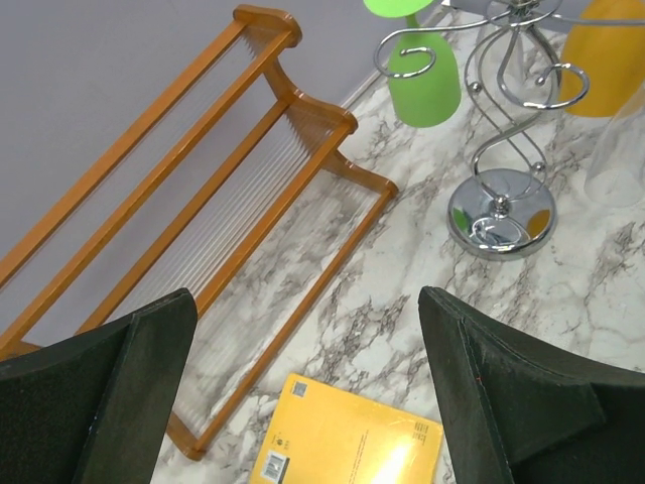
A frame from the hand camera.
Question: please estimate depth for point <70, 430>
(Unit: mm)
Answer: roughly 75 mm

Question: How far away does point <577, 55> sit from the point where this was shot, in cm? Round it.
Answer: roughly 38 cm

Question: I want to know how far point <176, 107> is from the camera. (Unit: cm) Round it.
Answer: roughly 49 cm

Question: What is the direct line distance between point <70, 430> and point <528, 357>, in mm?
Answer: roughly 92 mm

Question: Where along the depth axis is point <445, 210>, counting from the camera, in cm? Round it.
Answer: roughly 61 cm

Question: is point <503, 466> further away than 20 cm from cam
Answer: no

